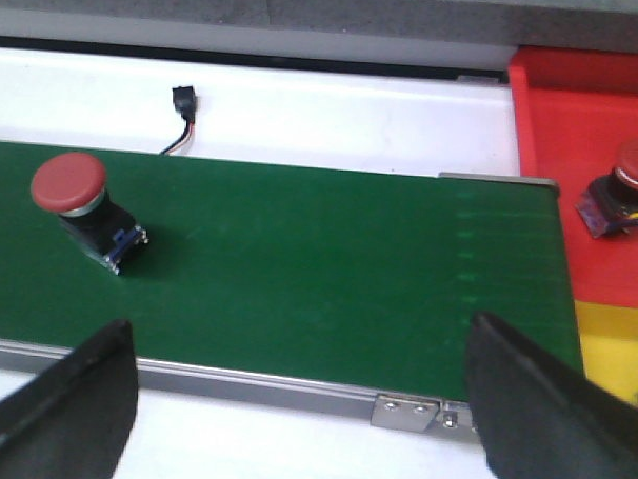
from the camera's view, the small black connector at <185, 100> is, relative to the red button at <71, 179>, on the right.
Vertical direction in the photo, the small black connector at <185, 100> to the red button at <71, 179>: down.
Relative to the small black connector at <185, 100>, the red button at <71, 179> in camera depth is closer.
